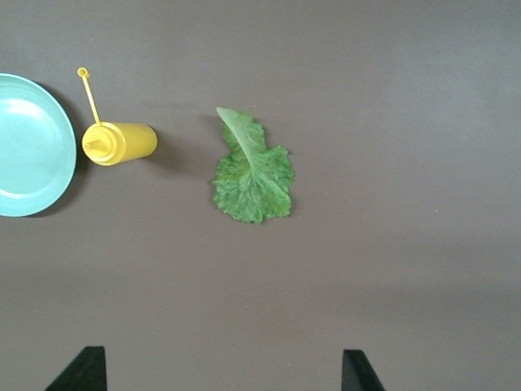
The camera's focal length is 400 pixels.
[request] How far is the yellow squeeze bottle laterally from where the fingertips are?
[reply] 13.2 cm to the left
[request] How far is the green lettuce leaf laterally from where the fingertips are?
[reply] 1.2 cm to the right
